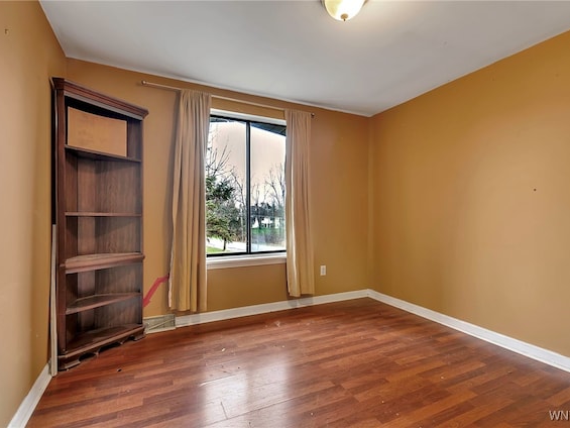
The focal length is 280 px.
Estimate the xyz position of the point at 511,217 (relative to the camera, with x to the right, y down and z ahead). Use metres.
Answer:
(1.91, 0.03, 2.34)

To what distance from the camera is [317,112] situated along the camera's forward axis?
3.54m

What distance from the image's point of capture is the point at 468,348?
234 centimetres

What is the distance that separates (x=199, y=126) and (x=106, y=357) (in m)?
2.15

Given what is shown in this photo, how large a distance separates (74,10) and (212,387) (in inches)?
104

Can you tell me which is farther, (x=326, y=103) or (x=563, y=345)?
(x=326, y=103)

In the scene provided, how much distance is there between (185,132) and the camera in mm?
2746

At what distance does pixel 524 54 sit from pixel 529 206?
4.05ft

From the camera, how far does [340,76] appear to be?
2727 millimetres

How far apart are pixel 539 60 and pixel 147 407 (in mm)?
3662

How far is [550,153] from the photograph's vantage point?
2113mm

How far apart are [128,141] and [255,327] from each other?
213cm

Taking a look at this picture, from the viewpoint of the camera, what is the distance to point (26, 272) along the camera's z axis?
160 cm

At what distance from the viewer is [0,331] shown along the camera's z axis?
1322 millimetres

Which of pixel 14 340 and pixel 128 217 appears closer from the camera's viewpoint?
pixel 14 340

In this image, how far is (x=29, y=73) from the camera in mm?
1641

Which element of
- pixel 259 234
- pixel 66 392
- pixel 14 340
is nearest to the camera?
pixel 14 340

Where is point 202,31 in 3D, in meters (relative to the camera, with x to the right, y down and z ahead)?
(-0.61, -1.34, 2.06)

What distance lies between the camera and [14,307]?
57.3 inches

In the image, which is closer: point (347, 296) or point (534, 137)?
point (534, 137)

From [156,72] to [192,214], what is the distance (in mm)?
1397

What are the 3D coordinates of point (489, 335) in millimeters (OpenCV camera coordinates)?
(1829, 1085, 2485)

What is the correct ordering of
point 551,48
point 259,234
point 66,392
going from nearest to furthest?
point 66,392 < point 551,48 < point 259,234
